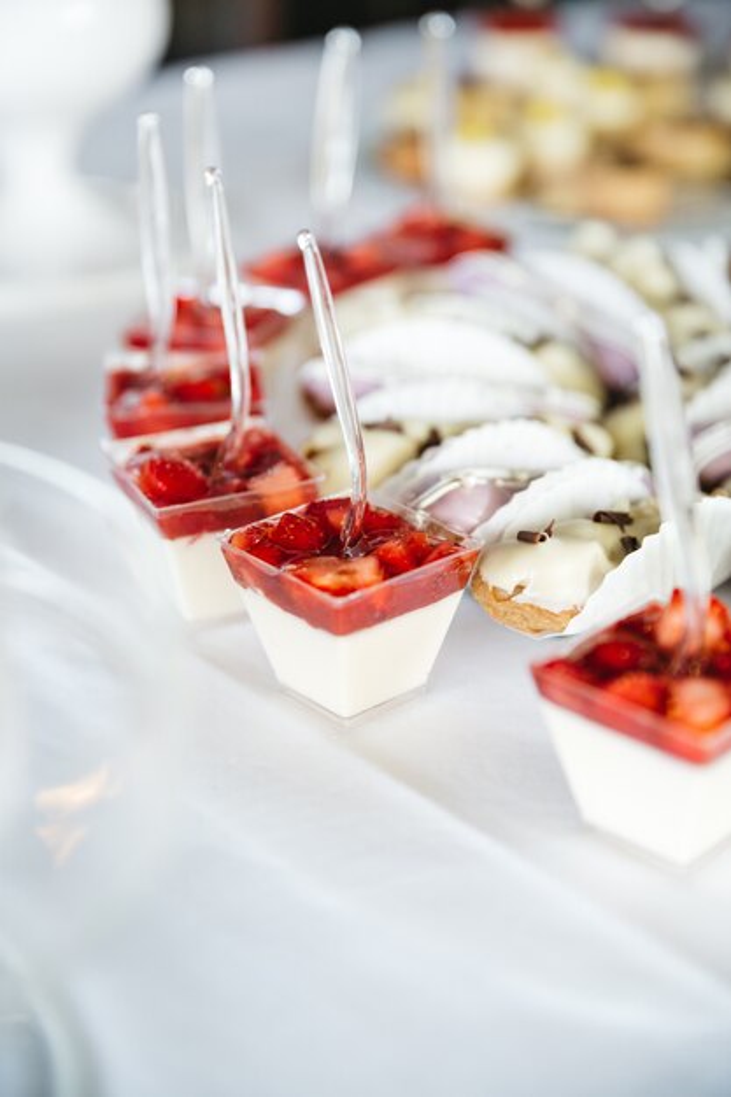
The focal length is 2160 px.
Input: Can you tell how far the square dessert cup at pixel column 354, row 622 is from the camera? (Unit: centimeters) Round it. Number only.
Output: 56
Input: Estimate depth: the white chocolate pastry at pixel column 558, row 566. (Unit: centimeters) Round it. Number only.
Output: 60
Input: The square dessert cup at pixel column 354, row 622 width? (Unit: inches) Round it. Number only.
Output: 2
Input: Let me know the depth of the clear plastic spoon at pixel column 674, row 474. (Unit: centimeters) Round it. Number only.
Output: 50
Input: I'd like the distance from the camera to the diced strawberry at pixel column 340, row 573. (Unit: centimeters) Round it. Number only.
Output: 55
